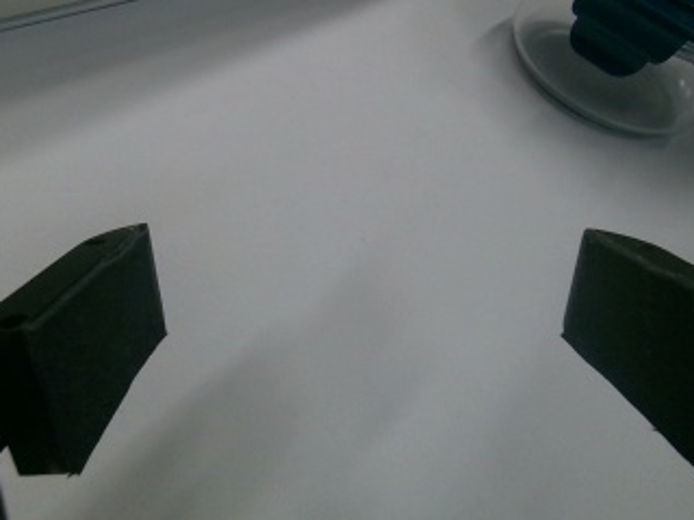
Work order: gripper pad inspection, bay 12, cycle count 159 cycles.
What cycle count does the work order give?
159 cycles
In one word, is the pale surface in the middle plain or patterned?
Plain
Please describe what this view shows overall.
Two black gripper fingers reach in from the left and right sides over a mostly bare, pale surface. In the top right corner there is a round, clear-looking object with a dark blue ridged part, both cut off by the edge of the photo. Soft shadows fall across the surface.
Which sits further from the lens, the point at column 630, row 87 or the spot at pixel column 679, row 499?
the point at column 630, row 87
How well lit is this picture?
It is rather dim, with soft grey shadows across the pale surface.
